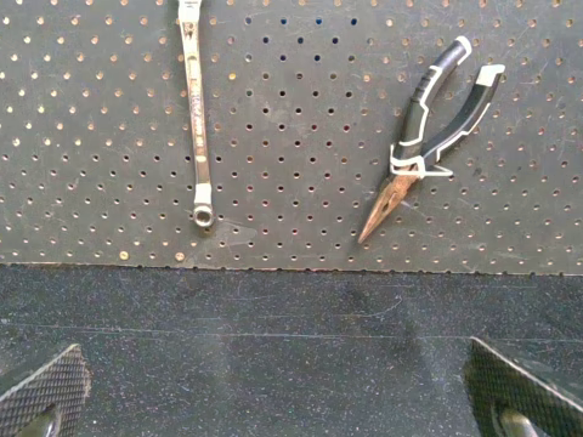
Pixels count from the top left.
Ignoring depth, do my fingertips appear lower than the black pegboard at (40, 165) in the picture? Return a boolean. True.
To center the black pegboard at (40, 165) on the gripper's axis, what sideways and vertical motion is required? Go 21.2cm left and 3.6cm down.
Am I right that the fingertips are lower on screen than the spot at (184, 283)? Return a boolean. True.
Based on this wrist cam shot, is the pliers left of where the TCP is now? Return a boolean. False
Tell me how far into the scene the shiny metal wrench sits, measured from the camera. 33.4cm from the camera.
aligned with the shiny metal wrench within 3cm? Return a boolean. False
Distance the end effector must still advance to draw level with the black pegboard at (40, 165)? Roughly 24.2cm.
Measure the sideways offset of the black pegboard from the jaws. It comes to 21.2cm left.
